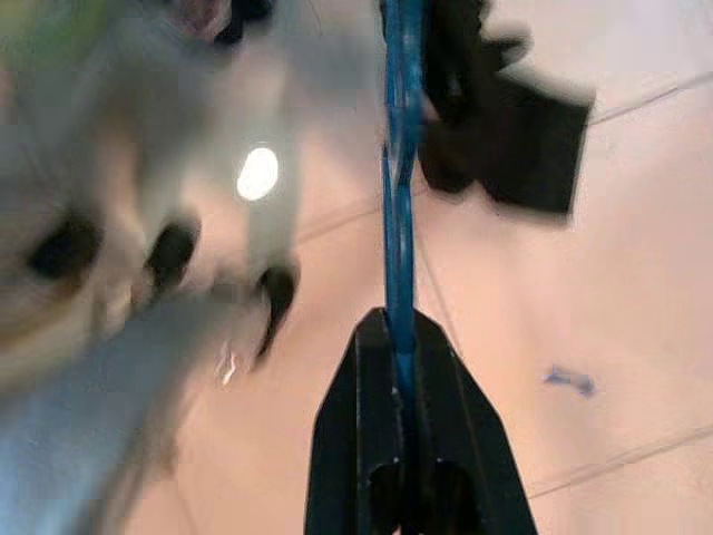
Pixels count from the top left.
Please give distance of the spot at pixel (380, 314) from the spot at pixel (570, 397).
[A] 1.566 m
[B] 0.759 m
Answer: B
how far between the spot at pixel (313, 290) and the spot at pixel (333, 470)
[A] 0.212 m
[B] 0.366 m
[C] 0.632 m
[D] 0.123 m
Answer: C
Tell me how far into the scene the spot at pixel (308, 204) sits, measured from the camera.
[A] 0.362 m
[B] 1.365 m
[C] 2.650 m
[D] 0.703 m
Answer: D
distance camera the spot at pixel (313, 290)
[A] 0.389 m
[B] 0.695 m
[C] 0.218 m
[D] 1.240 m
Answer: B
How far is it from the spot at pixel (183, 224) over to the spot at pixel (630, 118)?
[A] 1.360 m
[B] 0.714 m
[C] 2.588 m
[D] 4.924 m
Answer: B
What is the distance between the camera and the spot at pixel (570, 397)?
[A] 0.386 m
[B] 0.105 m
[C] 0.740 m
[D] 0.202 m
Answer: C
Which is at less depth: the spot at pixel (183, 224) or the spot at pixel (380, 314)?
[A] the spot at pixel (183, 224)
[B] the spot at pixel (380, 314)
Answer: B
At what distance from the camera does the spot at pixel (333, 470) appear?
[A] 0.066 m
[B] 0.119 m
Answer: A
